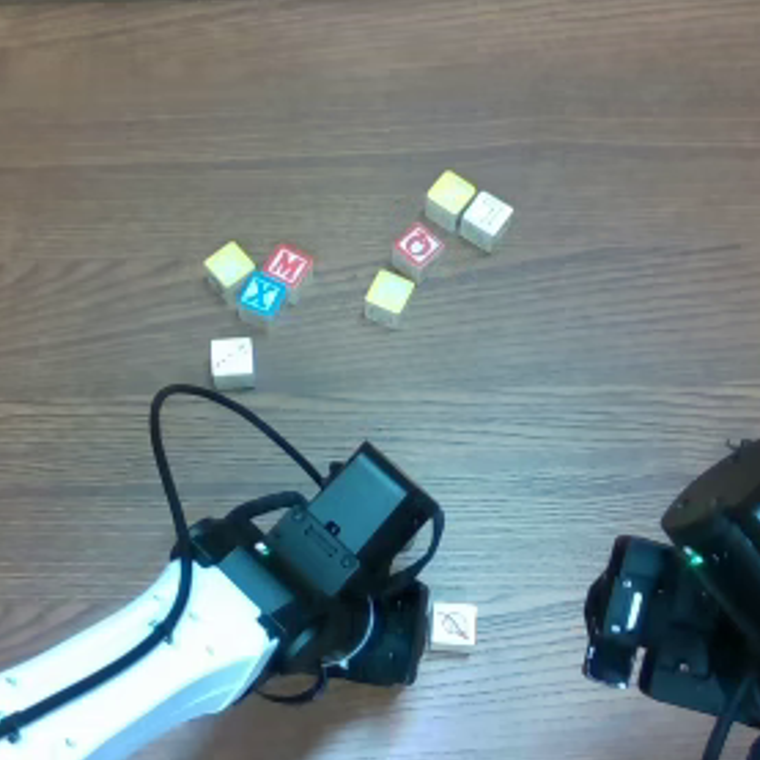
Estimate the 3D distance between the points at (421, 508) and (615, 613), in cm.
15.3
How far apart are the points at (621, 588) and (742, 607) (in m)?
0.11
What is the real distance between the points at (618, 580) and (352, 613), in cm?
20.3
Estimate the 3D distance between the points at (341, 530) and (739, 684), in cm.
22.2
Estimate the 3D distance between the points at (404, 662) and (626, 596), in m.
0.23
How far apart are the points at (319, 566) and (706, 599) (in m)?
0.21
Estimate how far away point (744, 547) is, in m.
0.43
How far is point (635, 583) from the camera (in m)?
0.55
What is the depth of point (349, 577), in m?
0.66
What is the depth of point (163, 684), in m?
0.52
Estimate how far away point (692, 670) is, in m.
0.54
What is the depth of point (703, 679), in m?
0.54
